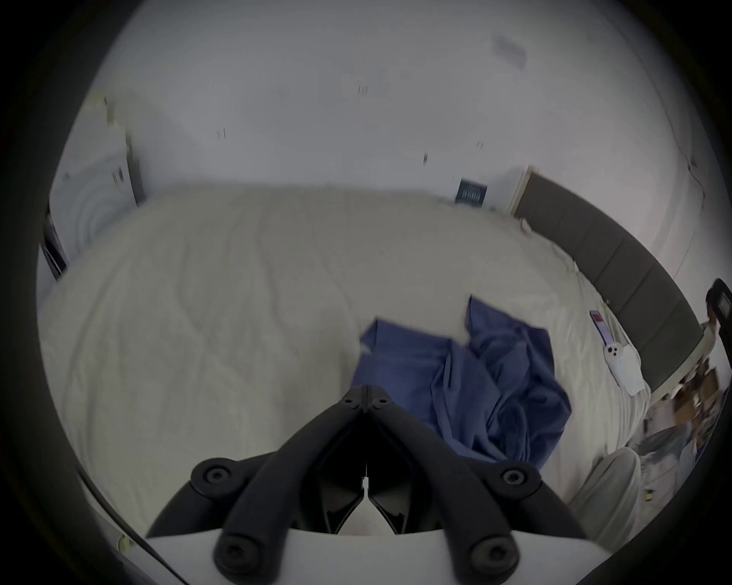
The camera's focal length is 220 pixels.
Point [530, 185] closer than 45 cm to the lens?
no

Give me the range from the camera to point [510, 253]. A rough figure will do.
54 cm or so.

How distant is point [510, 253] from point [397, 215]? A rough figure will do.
That's roughly 36 cm.

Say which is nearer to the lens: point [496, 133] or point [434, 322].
Point [434, 322] is closest.

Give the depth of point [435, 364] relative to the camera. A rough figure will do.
Approximately 27 cm.

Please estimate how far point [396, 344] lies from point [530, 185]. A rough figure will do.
I get 119 cm.

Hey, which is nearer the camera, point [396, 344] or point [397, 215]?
I'd say point [396, 344].

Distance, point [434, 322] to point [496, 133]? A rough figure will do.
roughly 108 cm

